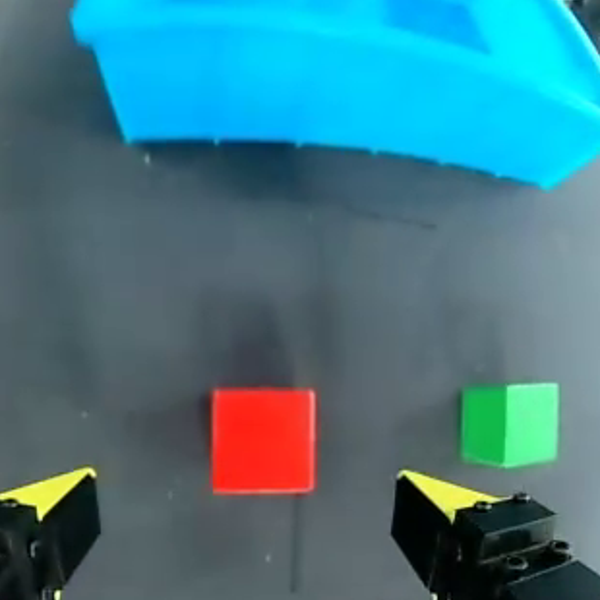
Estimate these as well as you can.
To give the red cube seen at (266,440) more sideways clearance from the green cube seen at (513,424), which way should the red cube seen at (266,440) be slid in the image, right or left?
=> left
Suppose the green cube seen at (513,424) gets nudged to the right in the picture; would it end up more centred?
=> no
